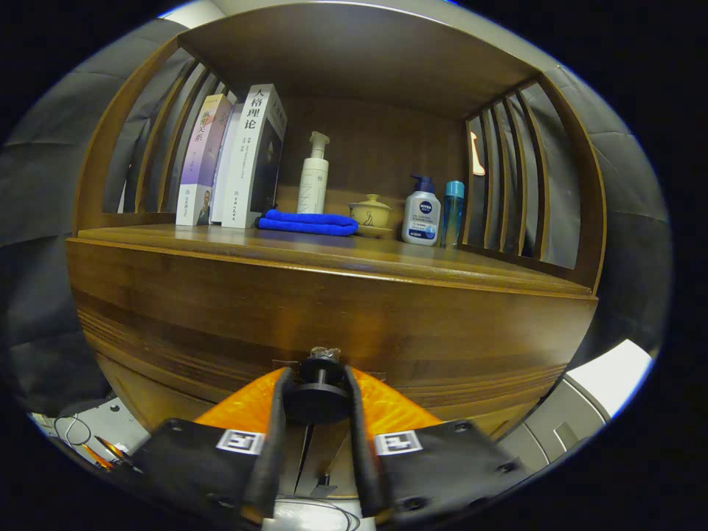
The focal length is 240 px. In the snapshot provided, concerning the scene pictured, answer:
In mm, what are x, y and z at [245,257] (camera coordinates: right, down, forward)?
(-64, -6, 132)

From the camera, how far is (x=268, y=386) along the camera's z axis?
0.105m

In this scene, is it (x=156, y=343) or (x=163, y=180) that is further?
(x=163, y=180)

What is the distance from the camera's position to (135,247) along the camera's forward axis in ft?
0.380

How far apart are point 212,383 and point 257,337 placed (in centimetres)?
6.4

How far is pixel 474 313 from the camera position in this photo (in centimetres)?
14.6

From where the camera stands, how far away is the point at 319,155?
14.44 inches

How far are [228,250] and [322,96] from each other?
513 mm

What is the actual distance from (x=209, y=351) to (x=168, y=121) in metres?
0.357

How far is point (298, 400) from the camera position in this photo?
101 millimetres

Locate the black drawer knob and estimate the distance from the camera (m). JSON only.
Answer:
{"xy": [318, 398], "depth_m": 0.102}

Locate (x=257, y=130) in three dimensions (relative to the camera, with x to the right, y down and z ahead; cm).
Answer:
(-12.1, -20.9, 25.6)

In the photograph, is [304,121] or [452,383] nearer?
[452,383]

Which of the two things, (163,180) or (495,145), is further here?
(495,145)

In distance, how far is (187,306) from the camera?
5.03 inches

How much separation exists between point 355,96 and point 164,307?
0.566 m

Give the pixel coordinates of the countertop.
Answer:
[318,247]

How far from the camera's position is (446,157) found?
0.467 m

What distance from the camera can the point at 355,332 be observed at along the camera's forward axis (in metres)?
0.139
